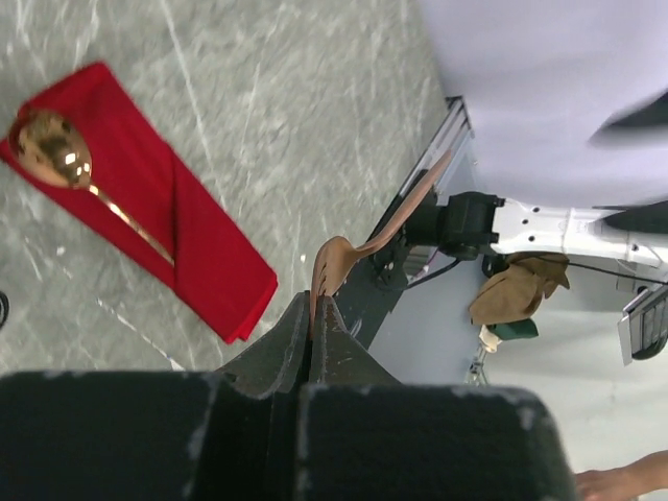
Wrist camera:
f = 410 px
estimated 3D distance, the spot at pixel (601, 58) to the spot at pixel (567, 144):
15.9 cm.
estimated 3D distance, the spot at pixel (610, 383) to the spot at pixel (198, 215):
133.6 cm.
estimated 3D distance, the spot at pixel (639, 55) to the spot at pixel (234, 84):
57.1 cm.
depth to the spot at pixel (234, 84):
38.1 cm.
